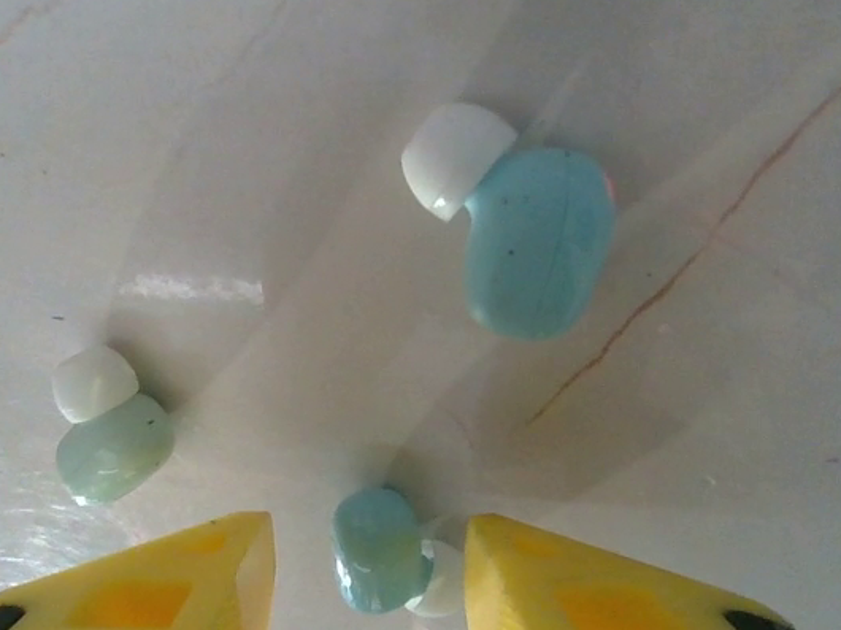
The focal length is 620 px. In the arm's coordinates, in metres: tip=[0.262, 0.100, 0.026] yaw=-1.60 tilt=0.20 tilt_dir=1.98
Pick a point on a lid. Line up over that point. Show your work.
Lid: pixel (456, 145)
Where the gripper would land: (370, 537)
Error right in the image ≈ 0.008 m
Error up in the image ≈ 0.059 m
Image right, in the arm's axes = (cos(yaw), sin(yaw)) = (cos(-1.60), sin(-1.60)) = (-0.029, -1.000)
Image up, in the arm's axes = (-sin(yaw), cos(yaw)) = (1.000, -0.029)
Move = error right · image right + error up · image up = 0.008 · (-0.029, -1.000) + 0.059 · (1.000, -0.029) = (0.059, -0.010) m
Goal = tip + move = (0.262, 0.100) + (0.059, -0.010) = (0.321, 0.090) m
Length of the move = √(0.059² + (-0.010)²) = 0.060 m
Lined up to begin with (within 0.02 m)? 0.060 ≥ 0.02, so no
